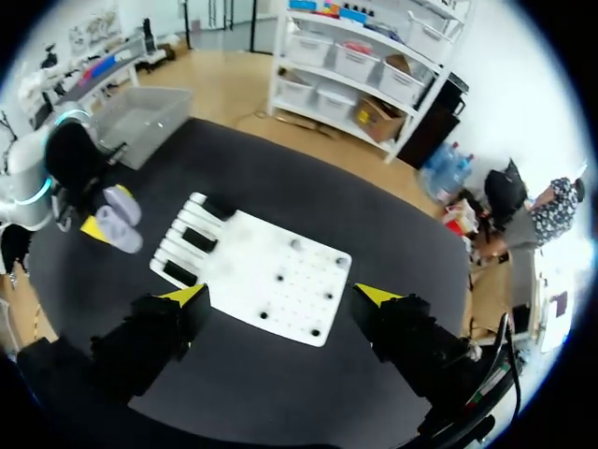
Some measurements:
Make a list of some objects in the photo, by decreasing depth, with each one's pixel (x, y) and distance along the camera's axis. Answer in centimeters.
- white storage basket: [294, 93]; 136.9 cm
- white storage basket: [332, 105]; 132.2 cm
- cardboard box: [381, 121]; 123.6 cm
- large plastic water bottle: [446, 154]; 122.7 cm
- white storage basket: [357, 65]; 94.7 cm
- white storage basket: [398, 84]; 92.2 cm
- white perforated board: [270, 278]; 28.3 cm

